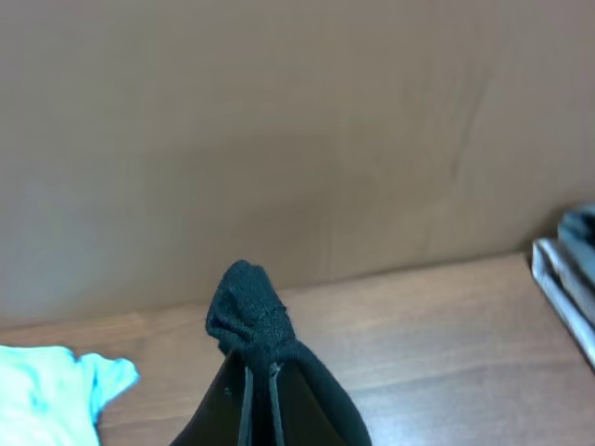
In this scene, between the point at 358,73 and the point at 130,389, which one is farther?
the point at 130,389

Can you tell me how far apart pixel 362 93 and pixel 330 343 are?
353 mm

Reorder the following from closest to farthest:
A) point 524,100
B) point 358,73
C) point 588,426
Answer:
point 358,73
point 524,100
point 588,426

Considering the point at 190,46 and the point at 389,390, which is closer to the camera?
the point at 190,46

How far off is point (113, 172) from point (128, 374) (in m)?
0.32

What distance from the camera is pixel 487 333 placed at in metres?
0.57

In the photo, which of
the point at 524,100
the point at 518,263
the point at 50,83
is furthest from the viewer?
the point at 518,263

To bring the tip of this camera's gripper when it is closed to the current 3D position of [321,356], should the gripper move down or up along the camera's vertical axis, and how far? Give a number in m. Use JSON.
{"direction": "down", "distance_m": 0.149}

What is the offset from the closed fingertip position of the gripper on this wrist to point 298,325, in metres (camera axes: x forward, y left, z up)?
(0.491, -0.009, -0.114)

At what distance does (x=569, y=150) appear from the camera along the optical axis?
0.49 metres

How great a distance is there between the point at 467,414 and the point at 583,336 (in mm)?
185

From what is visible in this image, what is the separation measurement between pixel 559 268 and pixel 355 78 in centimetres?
42.3

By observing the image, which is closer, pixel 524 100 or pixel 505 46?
pixel 505 46

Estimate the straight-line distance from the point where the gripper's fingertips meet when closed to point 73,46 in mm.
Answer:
275

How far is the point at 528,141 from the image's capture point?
0.46 m

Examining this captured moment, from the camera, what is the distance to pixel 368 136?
401mm

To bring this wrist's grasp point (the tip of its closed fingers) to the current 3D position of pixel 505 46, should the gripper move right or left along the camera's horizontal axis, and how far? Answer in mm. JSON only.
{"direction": "right", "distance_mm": 183}

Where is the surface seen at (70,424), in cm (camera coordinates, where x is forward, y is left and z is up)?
(48.3, 28.9, -25.6)

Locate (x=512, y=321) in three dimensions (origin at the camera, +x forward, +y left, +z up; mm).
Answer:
(578, -295, -136)

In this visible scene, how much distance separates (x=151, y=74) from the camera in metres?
0.30

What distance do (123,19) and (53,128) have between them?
11.7 centimetres

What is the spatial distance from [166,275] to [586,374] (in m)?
0.55

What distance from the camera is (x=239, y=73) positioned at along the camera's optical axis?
12.29 inches

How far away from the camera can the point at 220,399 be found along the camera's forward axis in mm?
66

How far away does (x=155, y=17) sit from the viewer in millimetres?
263

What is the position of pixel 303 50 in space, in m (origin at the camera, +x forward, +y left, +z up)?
(0.307, -0.004, 0.132)

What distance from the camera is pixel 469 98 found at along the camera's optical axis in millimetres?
391
